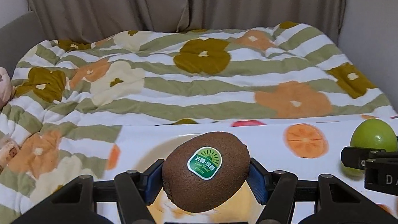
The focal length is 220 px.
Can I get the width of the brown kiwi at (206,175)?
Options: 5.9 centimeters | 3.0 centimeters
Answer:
5.9 centimeters
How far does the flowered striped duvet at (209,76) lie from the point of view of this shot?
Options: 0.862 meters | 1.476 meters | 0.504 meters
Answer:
0.862 meters
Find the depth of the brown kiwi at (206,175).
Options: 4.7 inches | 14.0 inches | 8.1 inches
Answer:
4.7 inches
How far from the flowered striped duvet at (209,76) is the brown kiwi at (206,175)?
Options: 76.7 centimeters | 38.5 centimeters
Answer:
76.7 centimeters
